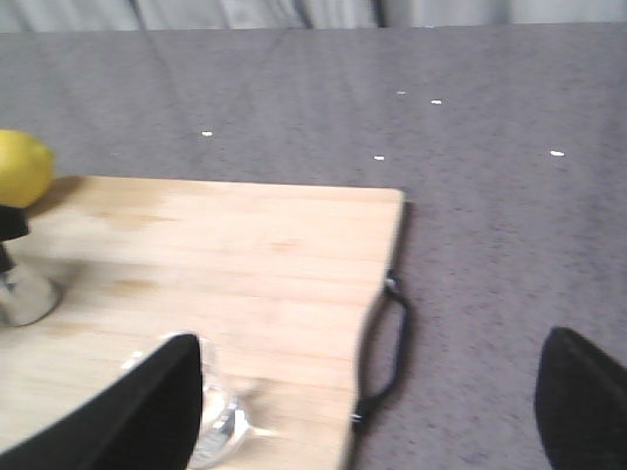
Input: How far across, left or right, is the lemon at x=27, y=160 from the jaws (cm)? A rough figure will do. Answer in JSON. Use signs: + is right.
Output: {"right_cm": -27}
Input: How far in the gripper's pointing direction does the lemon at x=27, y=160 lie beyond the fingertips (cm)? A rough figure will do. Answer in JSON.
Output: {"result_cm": 35}
